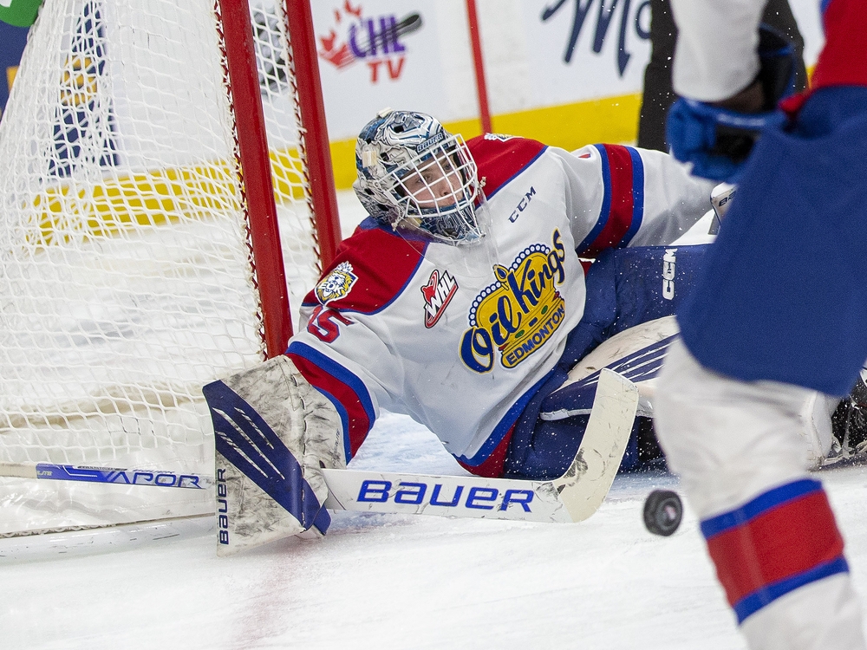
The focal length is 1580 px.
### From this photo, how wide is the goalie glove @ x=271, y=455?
0.25 metres

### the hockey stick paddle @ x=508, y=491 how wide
0.08 metres

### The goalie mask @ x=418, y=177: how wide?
0.24 metres

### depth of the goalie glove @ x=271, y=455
3.05 metres

